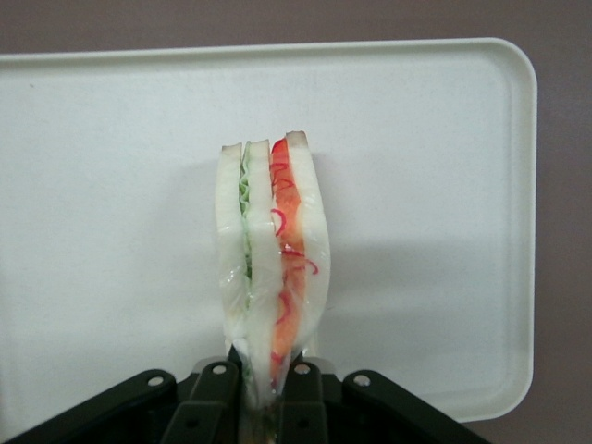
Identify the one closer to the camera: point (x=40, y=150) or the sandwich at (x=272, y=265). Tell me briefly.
The sandwich at (x=272, y=265) sits closer.
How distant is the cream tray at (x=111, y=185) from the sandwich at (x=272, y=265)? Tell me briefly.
Around 0.142 meters.
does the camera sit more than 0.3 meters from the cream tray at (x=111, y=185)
No.
